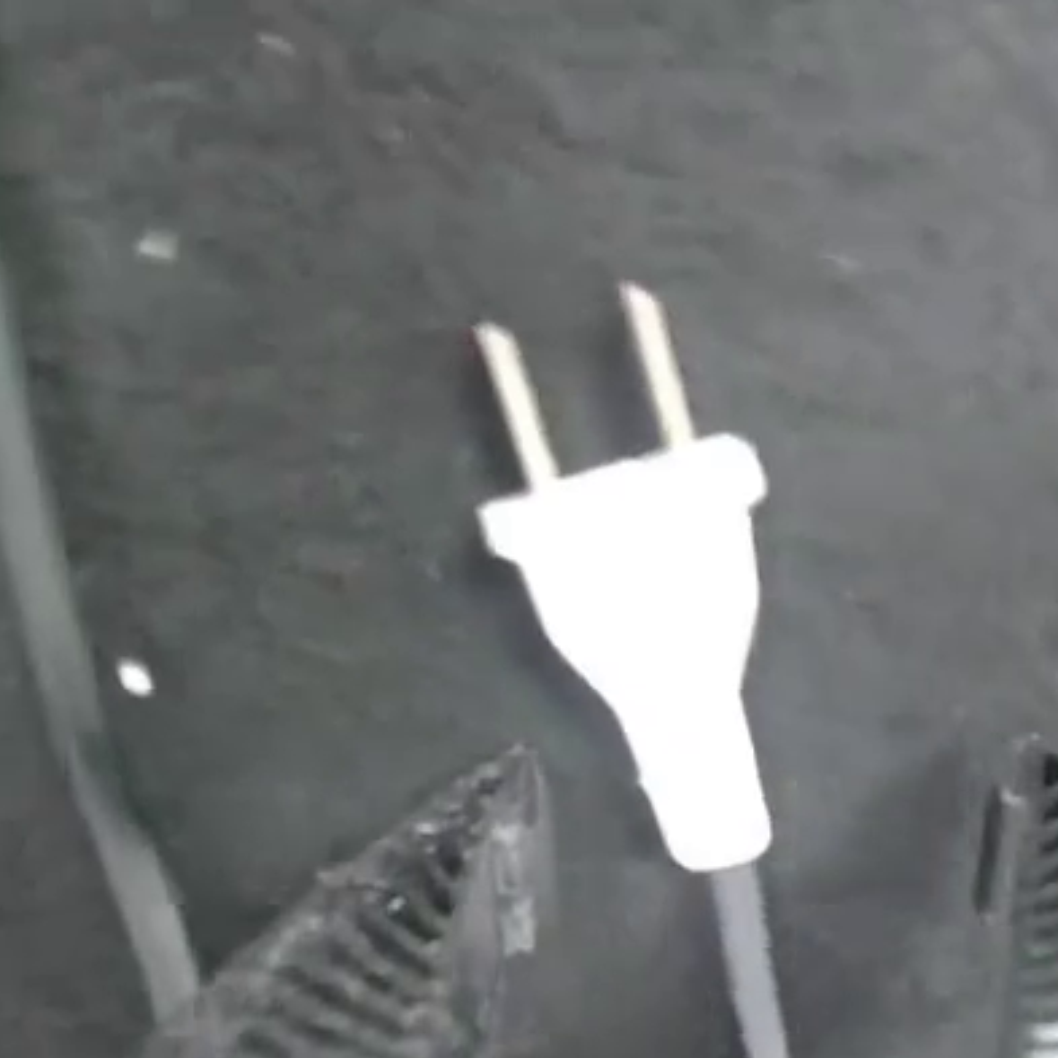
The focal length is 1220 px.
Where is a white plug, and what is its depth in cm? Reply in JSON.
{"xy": [633, 553], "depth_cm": 11.4}
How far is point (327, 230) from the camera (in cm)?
10.6
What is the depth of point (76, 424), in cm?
10.9
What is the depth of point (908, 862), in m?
0.132
